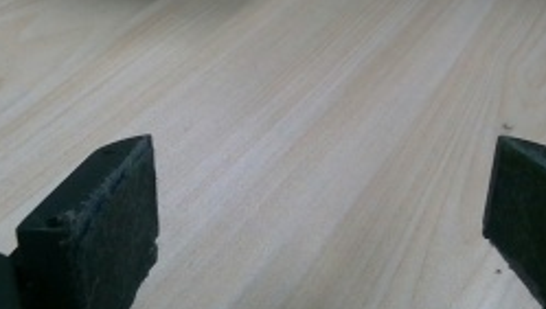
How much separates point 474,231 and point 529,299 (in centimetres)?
2.7

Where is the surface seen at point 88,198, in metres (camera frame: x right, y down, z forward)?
(-0.027, 0.006, 0.070)

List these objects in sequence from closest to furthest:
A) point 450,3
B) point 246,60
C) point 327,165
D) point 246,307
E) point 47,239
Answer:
point 47,239 < point 246,307 < point 327,165 < point 246,60 < point 450,3

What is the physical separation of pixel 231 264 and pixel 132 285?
0.066m

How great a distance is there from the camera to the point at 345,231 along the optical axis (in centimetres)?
16.1

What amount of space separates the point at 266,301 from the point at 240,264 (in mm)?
14

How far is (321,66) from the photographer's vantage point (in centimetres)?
20.3

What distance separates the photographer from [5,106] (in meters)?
0.171

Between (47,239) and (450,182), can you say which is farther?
(450,182)

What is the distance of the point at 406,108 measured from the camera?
7.71 inches

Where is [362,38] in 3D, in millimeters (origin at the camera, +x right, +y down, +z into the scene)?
(42, -54, 217)

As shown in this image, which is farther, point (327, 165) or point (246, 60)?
point (246, 60)

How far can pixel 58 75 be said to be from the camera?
0.598 ft

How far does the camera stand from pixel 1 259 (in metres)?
0.066

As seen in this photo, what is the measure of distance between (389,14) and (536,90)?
7.6cm

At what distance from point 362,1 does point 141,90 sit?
0.120 metres

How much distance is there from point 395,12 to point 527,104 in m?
0.075

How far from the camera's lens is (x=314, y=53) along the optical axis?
0.681 feet

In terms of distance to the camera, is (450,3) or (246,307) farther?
(450,3)

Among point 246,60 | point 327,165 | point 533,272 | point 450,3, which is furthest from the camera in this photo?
point 450,3

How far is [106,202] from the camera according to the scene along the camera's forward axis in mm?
73

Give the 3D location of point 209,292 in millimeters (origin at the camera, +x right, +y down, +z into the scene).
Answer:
(-19, 41, 143)

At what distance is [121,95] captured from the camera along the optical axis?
0.181m
